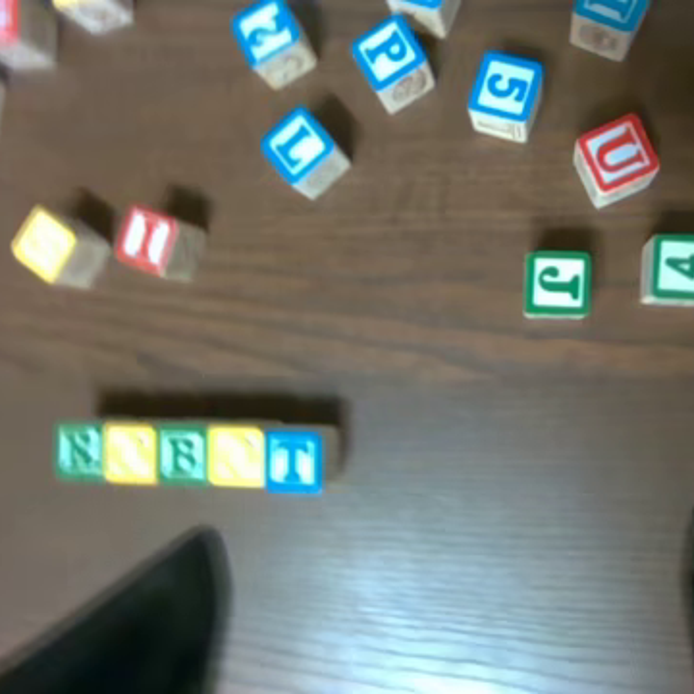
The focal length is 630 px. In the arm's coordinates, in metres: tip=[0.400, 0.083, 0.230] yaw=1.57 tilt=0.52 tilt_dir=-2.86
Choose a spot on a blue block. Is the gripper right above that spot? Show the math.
Blue block: at (293, 446)
Spot straight below the gripper: (512, 440)
Error right in the picture: about -0.108 m
Error up in the picture: about -0.003 m
Picture right, in the arm's axes = (cos(yaw), sin(yaw)) = (cos(1.57), sin(1.57)) = (0.001, 1.000)
Picture up, in the arm's axes = (-sin(yaw), cos(yaw)) = (-1.000, 0.001)
Move = error right * picture right + error up * picture up = -0.108 * (0.001, 1.000) + (-0.003) * (-1.000, 0.001) = (0.003, -0.108) m
New position = tip + move = (0.400, 0.083) + (0.003, -0.108) = (0.403, -0.025) m
Length of the move = sqrt(0.003^2 + (-0.108)^2) = 0.108 m
Lined up (within 0.02 m)? 0.108 >= 0.02, so no
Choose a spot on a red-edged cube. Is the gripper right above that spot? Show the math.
Red-edged cube: at (613, 153)
Spot straight below the gripper: (512, 440)
Error right in the picture: about 0.050 m
Error up in the picture: about 0.138 m
Picture right, in the arm's axes = (cos(yaw), sin(yaw)) = (cos(1.57), sin(1.57)) = (0.001, 1.000)
Picture up, in the arm's axes = (-sin(yaw), cos(yaw)) = (-1.000, 0.001)
Move = error right * picture right + error up * picture up = 0.050 * (0.001, 1.000) + 0.138 * (-1.000, 0.001) = (-0.138, 0.050) m
New position = tip + move = (0.400, 0.083) + (-0.138, 0.050) = (0.262, 0.133) m
Length of the move = sqrt((-0.138)^2 + 0.050^2) = 0.147 m
Lined up (within 0.02 m)? 0.147 >= 0.02, so no
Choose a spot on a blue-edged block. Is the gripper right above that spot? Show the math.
Blue-edged block: at (507, 89)
Spot straight below the gripper: (512, 440)
Error right in the picture: about 0.000 m
Error up in the picture: about 0.172 m
Picture right, in the arm's axes = (cos(yaw), sin(yaw)) = (cos(1.57), sin(1.57)) = (0.001, 1.000)
Picture up, in the arm's axes = (-sin(yaw), cos(yaw)) = (-1.000, 0.001)
Move = error right * picture right + error up * picture up = 0.000 * (0.001, 1.000) + 0.172 * (-1.000, 0.001) = (-0.172, 0.000) m
New position = tip + move = (0.400, 0.083) + (-0.172, 0.000) = (0.228, 0.083) m
Length of the move = sqrt((-0.172)^2 + 0.000^2) = 0.172 m
Lined up (within 0.02 m)? 0.172 >= 0.02, so no
